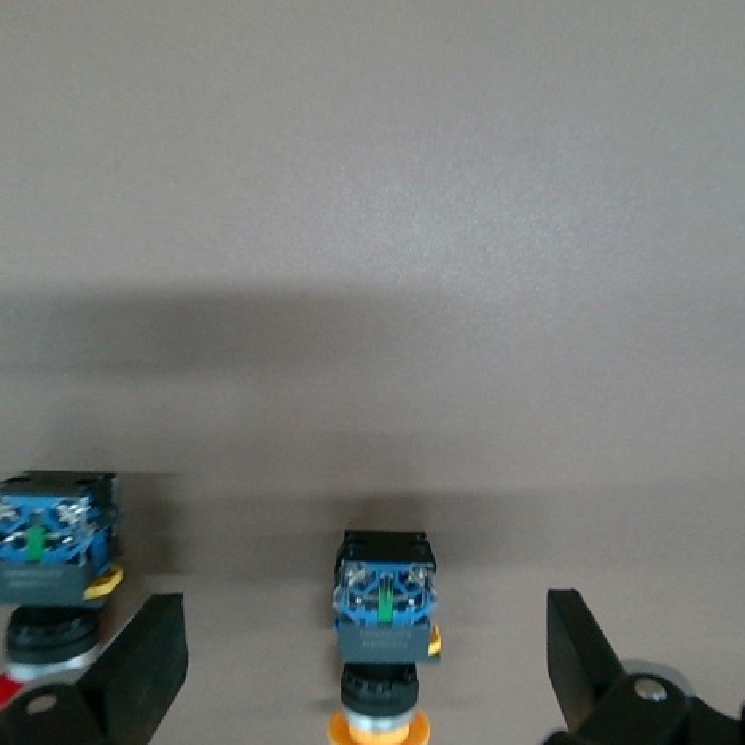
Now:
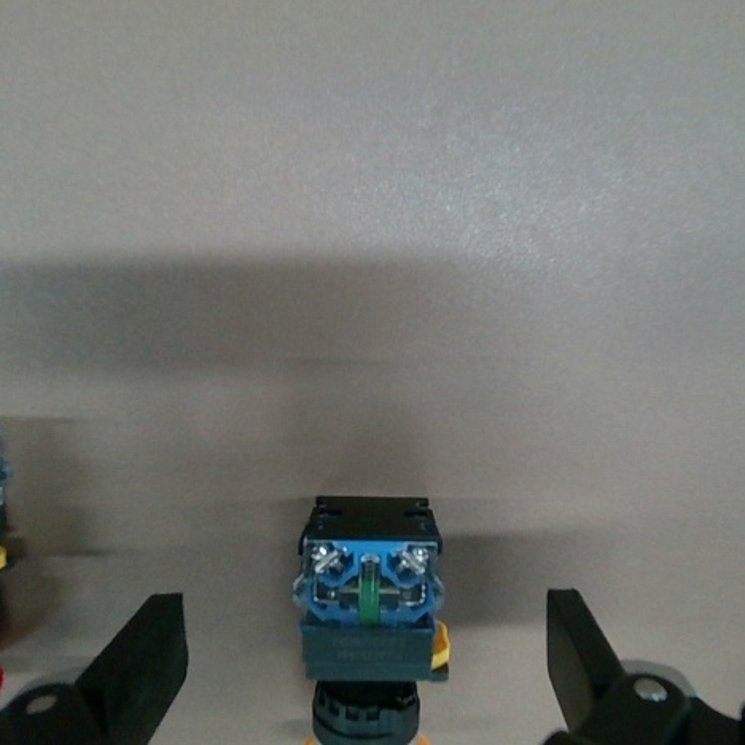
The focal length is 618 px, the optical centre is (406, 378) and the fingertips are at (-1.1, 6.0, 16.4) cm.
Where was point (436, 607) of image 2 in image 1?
[432, 610]
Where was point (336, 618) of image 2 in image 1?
[362, 617]
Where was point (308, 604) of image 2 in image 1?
[342, 607]
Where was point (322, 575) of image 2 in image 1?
[353, 587]
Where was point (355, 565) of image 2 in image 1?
[376, 580]
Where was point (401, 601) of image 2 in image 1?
[408, 606]
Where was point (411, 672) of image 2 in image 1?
[413, 656]
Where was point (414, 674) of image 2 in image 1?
[415, 658]
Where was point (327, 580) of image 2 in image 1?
[356, 590]
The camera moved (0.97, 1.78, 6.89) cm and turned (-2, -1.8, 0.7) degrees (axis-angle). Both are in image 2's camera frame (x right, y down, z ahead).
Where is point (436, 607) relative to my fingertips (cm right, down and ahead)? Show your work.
In image 1: (432, 610)
Lens distortion: small
With the camera's turn undone = (432, 610) rotated by (2, 1.8, -0.7) degrees = (454, 586)
Shift in y = 586 - 607 = -21 px
Pixels from centre = 586 - 378 = 208 px
Depth = (focal length × move down - pixels from centre × move ahead) / shift = (618 × 1.78 - 208 × 6.89) / (-21) = (1100.04 - 1433.12) / (-21) = -333.08 / (-21) = 15.9 cm
Right of the camera = (x - centre x) × depth / focal length = (436 - 406) × 15.9 / 618 = 0.8 cm
Down from the camera = (y - centre y) × depth / focal length = (607 - 378) × 15.9 / 618 = 5.9 cm
From the fingertips = (right, down, depth) - fingertips = (0.8, 5.9, 15.9) - (-1.1, 6.0, 16.4) = (1.9, -0.1, -0.5) cm
Between the fingers? yes
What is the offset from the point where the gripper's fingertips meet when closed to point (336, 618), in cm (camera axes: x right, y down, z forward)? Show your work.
In image 1: (362, 617)
Lens distortion: small
With the camera's turn undone = (362, 617) rotated by (2, 1.8, -0.7) degrees = (385, 593)
Shift in x = 385 - 336 = 49 px
Pixels from centre = 385 - 406 = -21 px
Depth = (focal length × move right - pixels from centre × move ahead) / shift = (618 × 0.97 - (-21) × 6.89) / 49 = (599.46 - (-144.69)) / 49 = 744.15 / 49 = 15.2 cm
Right of the camera = (x - centre x) × depth / focal length = (336 - 406) × 15.2 / 618 = -1.7 cm
Down from the camera = (y - centre y) × depth / focal length = (618 - 378) × 15.2 / 618 = 5.9 cm
From the fingertips = (right, down, depth) - fingertips = (-1.7, 5.9, 15.2) - (-1.1, 6.0, 16.4) = (-0.6, -0.1, -1.2) cm
Between the fingers? yes
